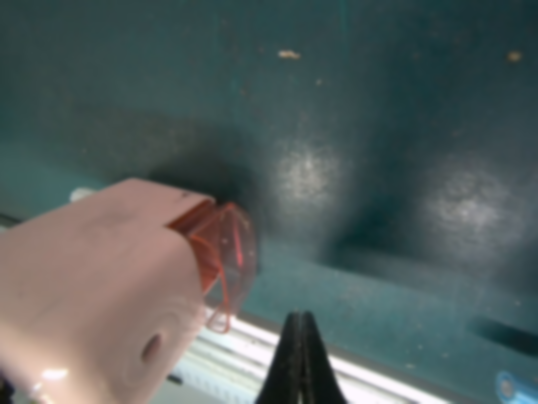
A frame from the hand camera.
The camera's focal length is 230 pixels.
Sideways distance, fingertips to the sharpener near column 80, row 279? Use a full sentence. The arm's lateral step to align the jaws with the sharpener near column 80, row 279 is 6.4 cm to the left.
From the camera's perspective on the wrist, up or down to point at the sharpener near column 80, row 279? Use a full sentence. Pointing the TCP at the sharpener near column 80, row 279 means moving it in the image up.
